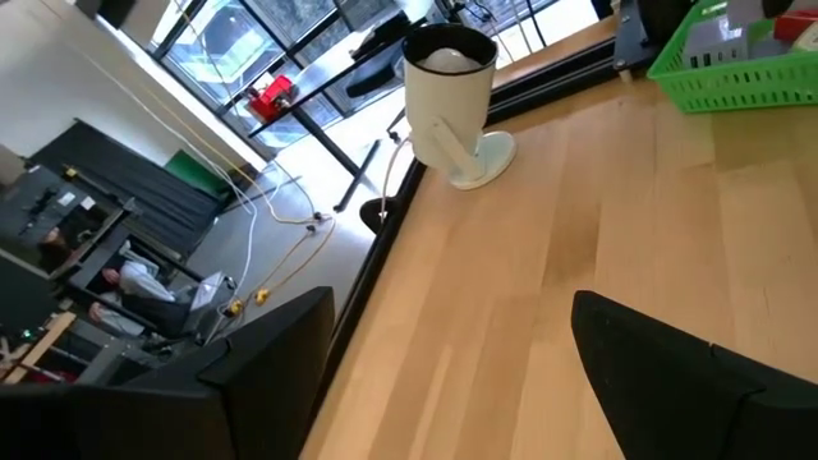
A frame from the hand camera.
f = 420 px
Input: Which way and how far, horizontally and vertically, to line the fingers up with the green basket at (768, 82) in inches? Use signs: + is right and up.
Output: 10.8, 2.3
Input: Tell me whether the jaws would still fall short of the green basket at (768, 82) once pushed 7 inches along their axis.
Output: Yes
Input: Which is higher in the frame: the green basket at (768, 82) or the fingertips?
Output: The green basket at (768, 82)
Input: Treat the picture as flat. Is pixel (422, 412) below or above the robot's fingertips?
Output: Below
